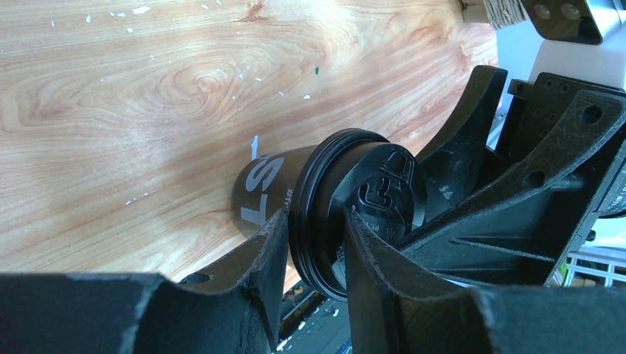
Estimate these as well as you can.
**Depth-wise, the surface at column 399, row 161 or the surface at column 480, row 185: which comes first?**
the surface at column 399, row 161

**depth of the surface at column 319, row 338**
about 28.7 cm

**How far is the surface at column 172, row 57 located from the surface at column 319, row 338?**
about 25.3 cm

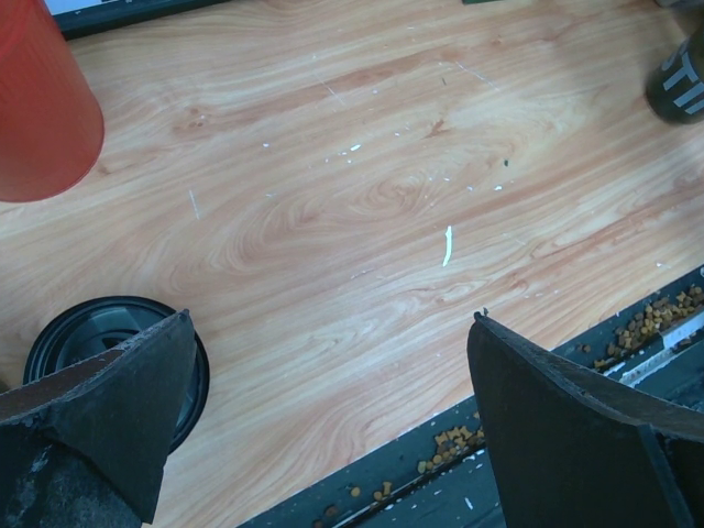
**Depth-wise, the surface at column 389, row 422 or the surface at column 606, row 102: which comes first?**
the surface at column 389, row 422

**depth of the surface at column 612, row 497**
about 7.4 cm

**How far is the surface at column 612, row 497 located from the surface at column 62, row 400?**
about 9.0 cm

